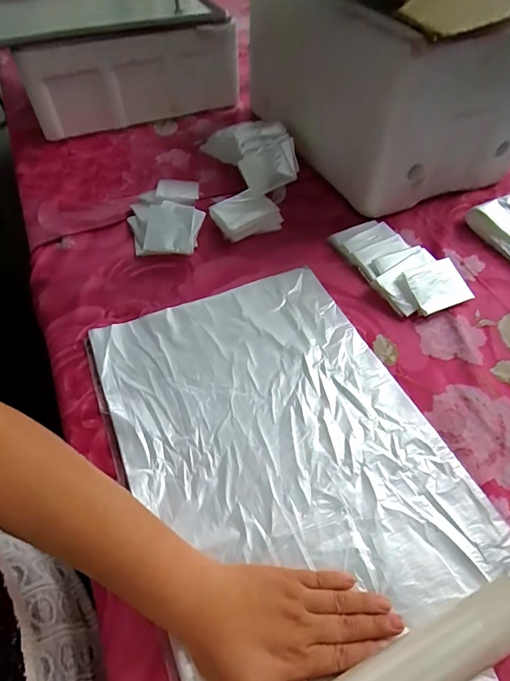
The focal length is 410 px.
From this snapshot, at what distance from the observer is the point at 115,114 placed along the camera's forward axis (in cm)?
71.9

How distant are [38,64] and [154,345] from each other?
41.2 cm

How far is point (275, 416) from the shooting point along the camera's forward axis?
1.392 ft

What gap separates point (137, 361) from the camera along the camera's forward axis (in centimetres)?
45.9

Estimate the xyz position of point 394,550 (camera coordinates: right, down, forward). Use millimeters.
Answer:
(119, 178, 348)

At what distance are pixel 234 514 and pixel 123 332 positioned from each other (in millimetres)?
245

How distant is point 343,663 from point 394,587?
6.9 centimetres

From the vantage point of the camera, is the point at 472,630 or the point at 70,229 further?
the point at 70,229

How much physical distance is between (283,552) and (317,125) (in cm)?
61.8

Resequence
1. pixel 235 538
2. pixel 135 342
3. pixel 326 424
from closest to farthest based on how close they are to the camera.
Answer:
pixel 235 538 → pixel 326 424 → pixel 135 342

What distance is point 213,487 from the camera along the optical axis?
0.383m

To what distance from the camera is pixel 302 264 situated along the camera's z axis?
555 mm

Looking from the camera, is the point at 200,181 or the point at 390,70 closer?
the point at 390,70

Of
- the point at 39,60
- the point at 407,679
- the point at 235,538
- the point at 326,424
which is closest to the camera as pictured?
the point at 407,679

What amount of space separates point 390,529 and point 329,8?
2.155ft

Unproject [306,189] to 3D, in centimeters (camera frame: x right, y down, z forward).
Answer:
(8.3, -24.5, 66.2)

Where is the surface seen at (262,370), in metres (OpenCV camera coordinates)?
(0.008, 0.033, 0.459)

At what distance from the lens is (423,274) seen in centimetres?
51.3

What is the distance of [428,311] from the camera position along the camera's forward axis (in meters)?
0.498

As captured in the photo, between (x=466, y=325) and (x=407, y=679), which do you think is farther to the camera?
(x=466, y=325)

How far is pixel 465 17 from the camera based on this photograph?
417 mm

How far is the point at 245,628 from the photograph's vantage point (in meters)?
0.287

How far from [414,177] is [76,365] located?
0.508 metres
